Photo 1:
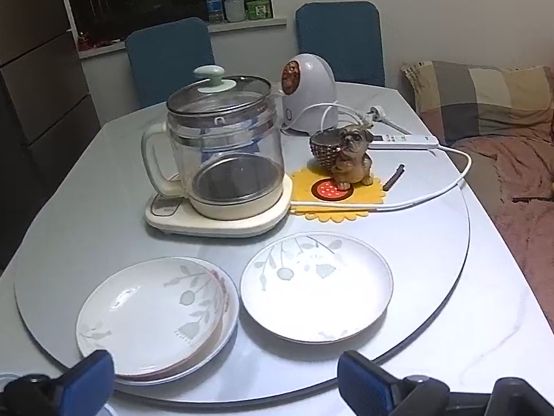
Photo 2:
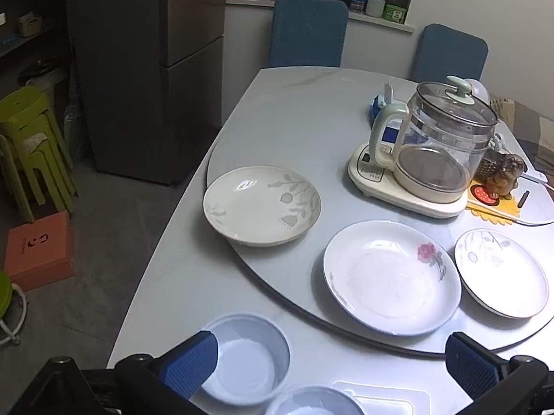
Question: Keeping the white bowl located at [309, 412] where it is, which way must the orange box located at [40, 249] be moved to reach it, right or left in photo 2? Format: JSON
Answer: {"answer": "right"}

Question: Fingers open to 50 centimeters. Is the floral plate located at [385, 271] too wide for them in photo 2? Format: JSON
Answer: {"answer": false}

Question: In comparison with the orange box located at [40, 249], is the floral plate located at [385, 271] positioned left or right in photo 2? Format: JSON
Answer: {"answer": "right"}

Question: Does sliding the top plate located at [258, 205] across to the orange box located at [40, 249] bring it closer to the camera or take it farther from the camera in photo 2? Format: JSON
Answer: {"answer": "farther"}

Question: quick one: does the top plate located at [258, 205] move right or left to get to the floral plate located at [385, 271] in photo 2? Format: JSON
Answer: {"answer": "right"}

